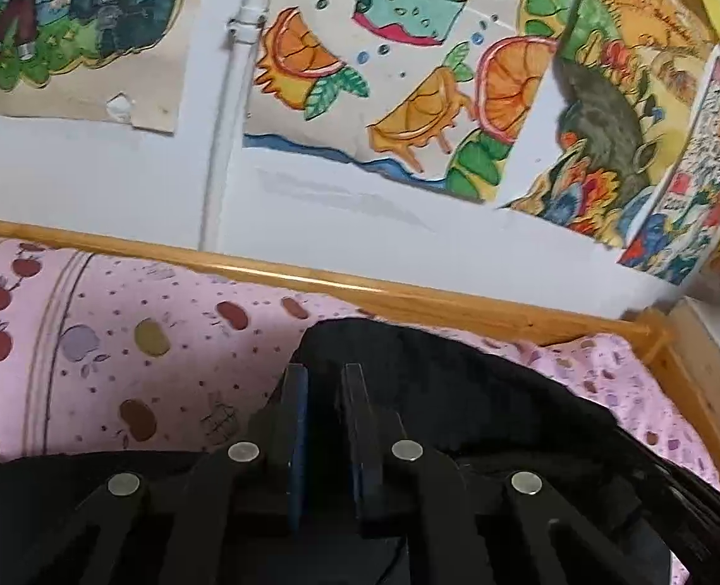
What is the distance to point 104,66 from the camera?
0.231 meters

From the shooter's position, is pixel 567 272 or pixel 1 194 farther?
pixel 567 272

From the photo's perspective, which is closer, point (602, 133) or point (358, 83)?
point (358, 83)

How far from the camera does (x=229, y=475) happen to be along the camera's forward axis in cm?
6.6

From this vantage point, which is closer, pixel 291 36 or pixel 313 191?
pixel 291 36

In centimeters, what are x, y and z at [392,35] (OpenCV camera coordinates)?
(3.1, -20.4, 26.4)

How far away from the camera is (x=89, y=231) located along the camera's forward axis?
331 millimetres

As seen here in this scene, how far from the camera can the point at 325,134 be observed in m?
0.315

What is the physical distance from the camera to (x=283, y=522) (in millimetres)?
61

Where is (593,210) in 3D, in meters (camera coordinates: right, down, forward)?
(0.295, -0.098, 0.419)

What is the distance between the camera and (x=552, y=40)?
0.274 metres

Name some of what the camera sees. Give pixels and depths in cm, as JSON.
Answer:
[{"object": "bed", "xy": [88, 343], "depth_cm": 15.2}]

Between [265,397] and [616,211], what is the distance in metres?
0.475

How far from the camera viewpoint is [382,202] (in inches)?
14.59

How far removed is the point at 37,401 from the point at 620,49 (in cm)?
53.2

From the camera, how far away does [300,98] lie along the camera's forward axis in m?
0.289

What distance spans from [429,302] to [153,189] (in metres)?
0.286

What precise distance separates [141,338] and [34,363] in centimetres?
5.8
